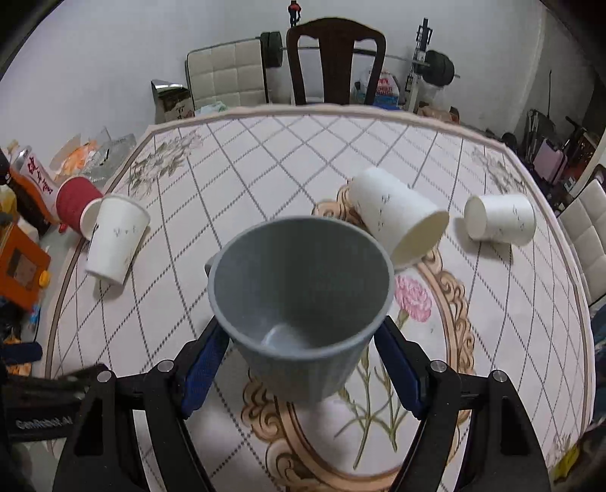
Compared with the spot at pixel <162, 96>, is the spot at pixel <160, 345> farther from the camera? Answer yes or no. No.
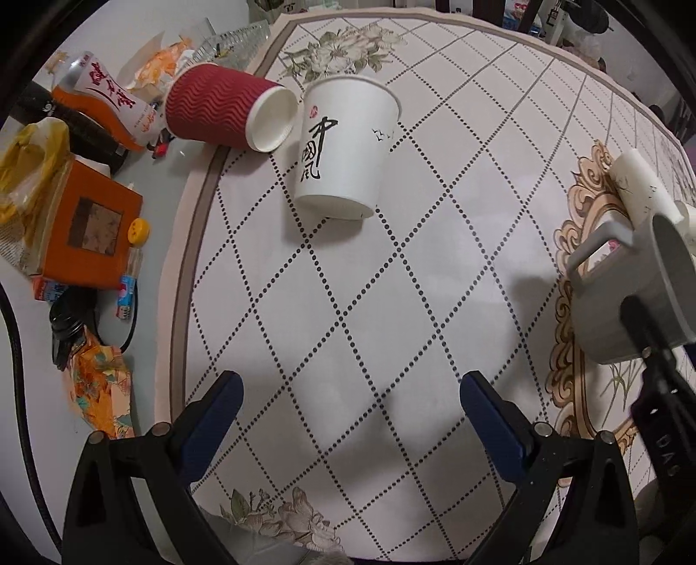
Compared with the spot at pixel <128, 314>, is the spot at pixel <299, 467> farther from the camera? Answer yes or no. No.
